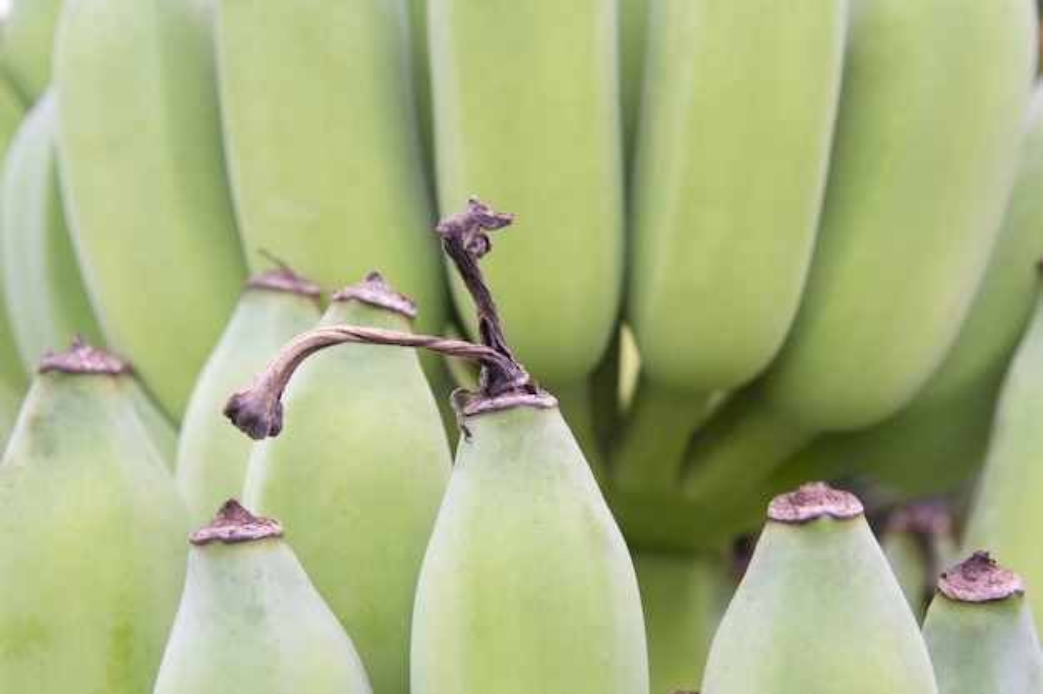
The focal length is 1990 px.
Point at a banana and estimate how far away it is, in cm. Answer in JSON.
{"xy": [224, 373], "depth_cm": 40.9}
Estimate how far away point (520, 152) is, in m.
0.422
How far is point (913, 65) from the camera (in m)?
0.433
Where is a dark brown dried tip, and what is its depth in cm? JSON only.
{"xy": [813, 505], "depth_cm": 31.3}
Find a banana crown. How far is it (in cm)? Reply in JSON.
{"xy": [235, 526], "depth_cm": 31.6}
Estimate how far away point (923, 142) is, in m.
0.435
